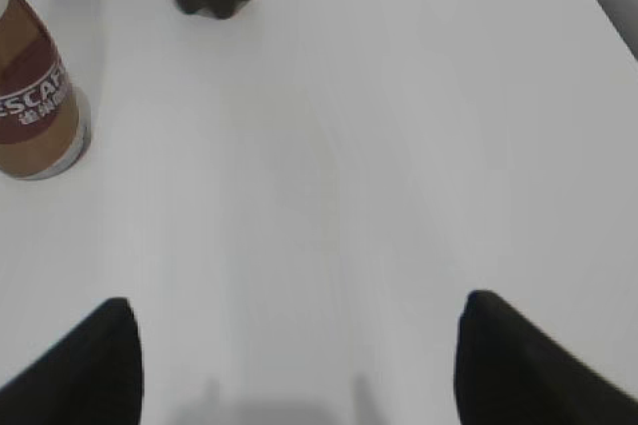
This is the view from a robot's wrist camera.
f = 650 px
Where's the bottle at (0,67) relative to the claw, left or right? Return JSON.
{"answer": "left"}
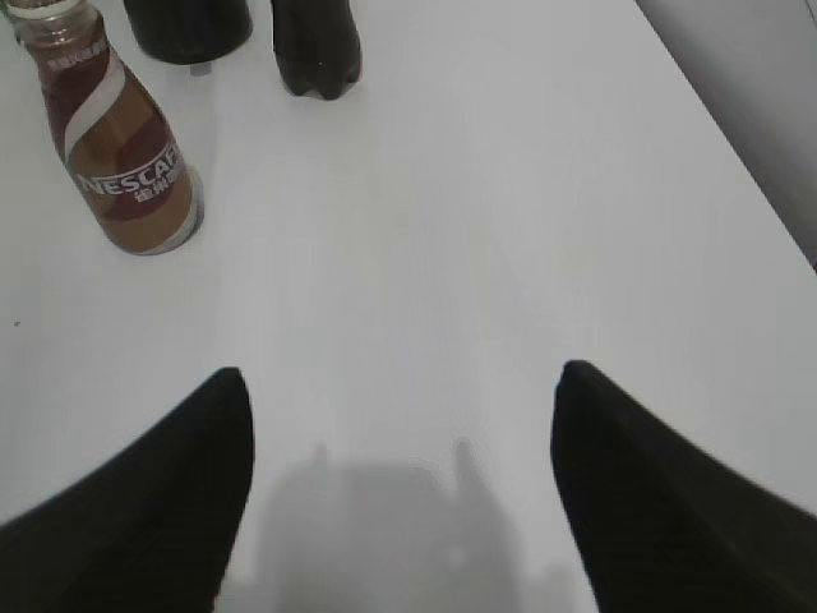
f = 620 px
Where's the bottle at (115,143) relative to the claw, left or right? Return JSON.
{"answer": "left"}
